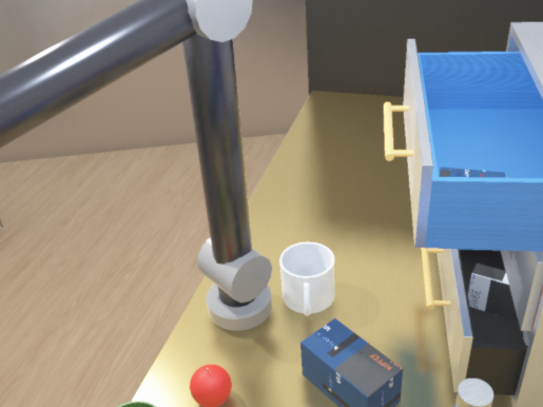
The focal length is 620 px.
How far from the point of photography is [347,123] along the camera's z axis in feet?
5.194

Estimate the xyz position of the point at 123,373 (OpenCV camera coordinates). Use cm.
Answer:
(-52.1, 60.1, 215.8)

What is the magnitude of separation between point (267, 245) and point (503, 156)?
0.491 metres

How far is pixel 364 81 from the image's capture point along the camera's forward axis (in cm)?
169.4

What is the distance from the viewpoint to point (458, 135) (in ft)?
3.085

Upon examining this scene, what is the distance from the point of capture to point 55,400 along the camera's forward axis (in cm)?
208.5

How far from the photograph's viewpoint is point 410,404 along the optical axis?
0.883 metres

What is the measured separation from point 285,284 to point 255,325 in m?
0.084

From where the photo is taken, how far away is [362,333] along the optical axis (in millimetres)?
999

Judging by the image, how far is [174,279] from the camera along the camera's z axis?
254.5 cm

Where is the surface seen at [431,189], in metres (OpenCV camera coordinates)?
(0.179, -0.016, 0.686)

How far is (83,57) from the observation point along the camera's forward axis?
2.187 feet

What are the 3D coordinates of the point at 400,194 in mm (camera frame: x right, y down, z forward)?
(274, -19, 1312)

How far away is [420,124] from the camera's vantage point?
73.9 centimetres
